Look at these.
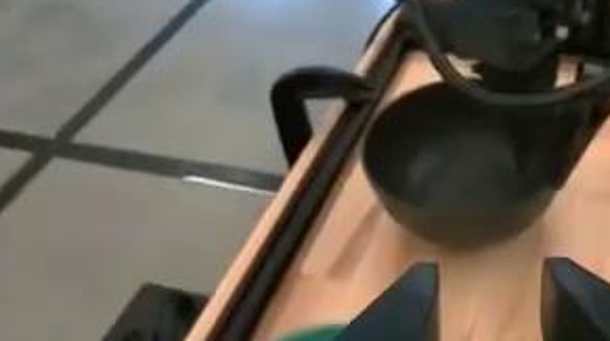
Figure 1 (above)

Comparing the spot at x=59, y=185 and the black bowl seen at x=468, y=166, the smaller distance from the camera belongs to the black bowl seen at x=468, y=166.
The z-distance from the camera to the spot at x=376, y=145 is 0.513 m.
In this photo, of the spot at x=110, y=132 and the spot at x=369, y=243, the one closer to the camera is the spot at x=369, y=243.
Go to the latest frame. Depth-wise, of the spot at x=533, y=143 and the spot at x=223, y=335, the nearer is the spot at x=533, y=143.
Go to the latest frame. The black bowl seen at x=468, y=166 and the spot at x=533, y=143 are 0.128 m apart.
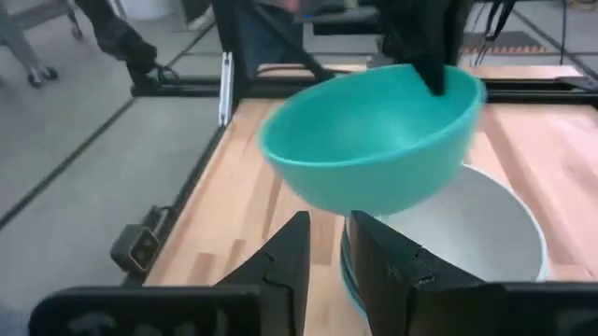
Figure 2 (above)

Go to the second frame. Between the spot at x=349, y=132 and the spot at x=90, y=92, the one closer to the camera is the spot at x=349, y=132.
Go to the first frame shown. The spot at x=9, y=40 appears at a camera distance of 2.705 m.
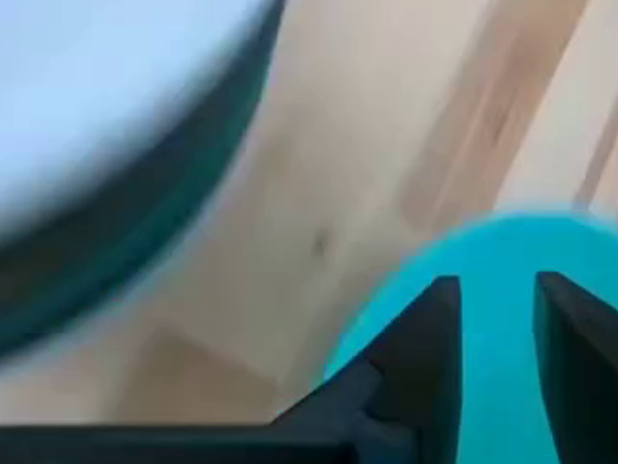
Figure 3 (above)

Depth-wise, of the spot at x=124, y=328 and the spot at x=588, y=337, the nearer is the spot at x=588, y=337.
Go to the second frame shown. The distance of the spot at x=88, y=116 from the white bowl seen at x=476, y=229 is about 2.681 m.
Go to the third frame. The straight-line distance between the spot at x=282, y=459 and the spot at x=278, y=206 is 0.191 m.
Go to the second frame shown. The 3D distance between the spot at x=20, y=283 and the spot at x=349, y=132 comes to 1.676 m.
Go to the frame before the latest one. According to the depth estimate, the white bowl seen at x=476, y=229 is 0.295 m from the camera.
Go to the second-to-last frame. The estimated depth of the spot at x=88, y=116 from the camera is 2.264 m.
